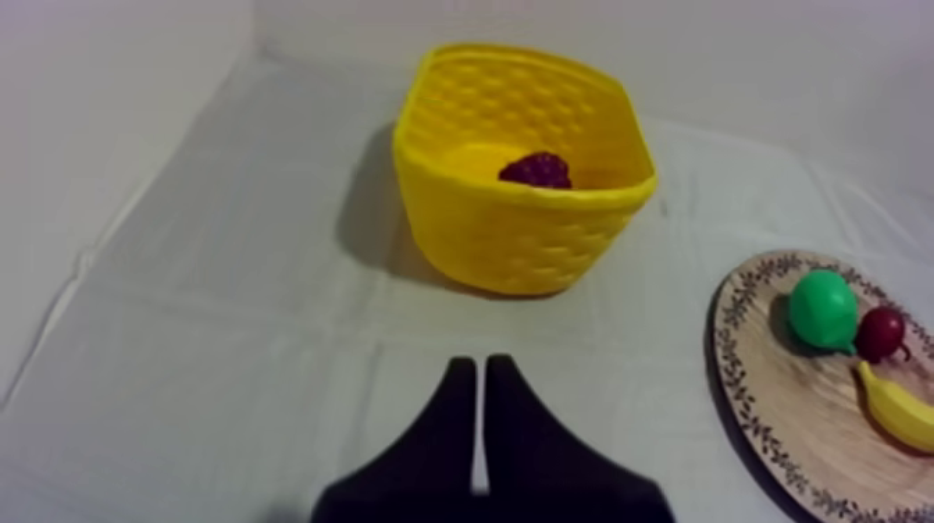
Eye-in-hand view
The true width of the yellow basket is 7.0 in.
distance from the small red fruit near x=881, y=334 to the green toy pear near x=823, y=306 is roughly 3.7 in
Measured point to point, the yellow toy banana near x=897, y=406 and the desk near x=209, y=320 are 22.4 in apart.
